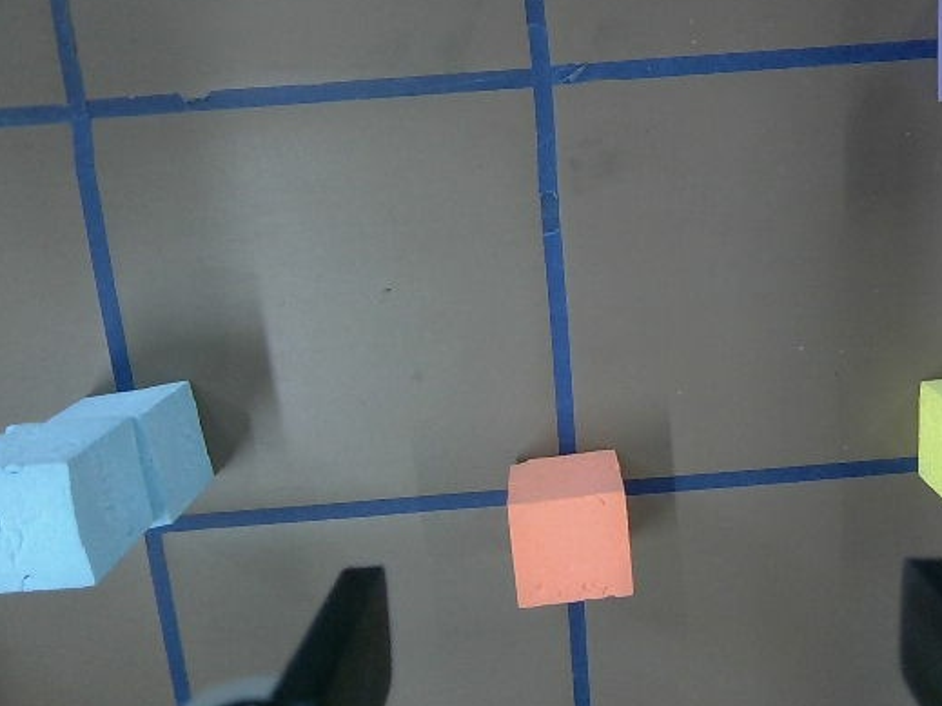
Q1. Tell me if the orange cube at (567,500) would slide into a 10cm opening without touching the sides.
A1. Yes.

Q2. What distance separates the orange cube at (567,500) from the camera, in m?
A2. Approx. 0.433m.

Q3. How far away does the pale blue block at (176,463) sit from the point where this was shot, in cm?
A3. Approx. 44.1cm.

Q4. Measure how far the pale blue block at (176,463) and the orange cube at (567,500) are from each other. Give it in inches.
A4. Approx. 8.1in.

